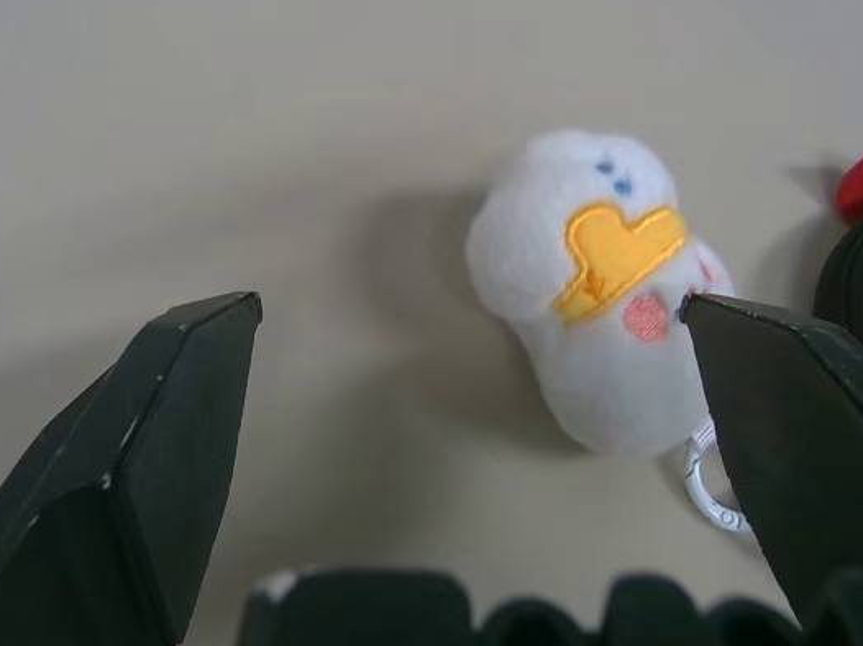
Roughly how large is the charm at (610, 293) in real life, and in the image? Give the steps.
Actual span ≈ 6.7 cm
Edge pixels: (524, 154), (694, 428)
Span in pixels = √((694 - 524)² + (428 - 154)²) = 322 px
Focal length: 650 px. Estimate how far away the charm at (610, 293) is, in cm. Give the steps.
Depth = focal length · actual span / span in pixels = 650 · 6.7 / 322 = 13.5 cm
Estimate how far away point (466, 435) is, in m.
0.140
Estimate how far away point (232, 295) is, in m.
0.100
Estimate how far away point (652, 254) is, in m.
0.132
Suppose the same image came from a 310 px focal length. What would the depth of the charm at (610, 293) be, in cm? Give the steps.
Depth = focal length · actual span / span in pixels = 310 · 6.7 / 322 = 6.5 cm
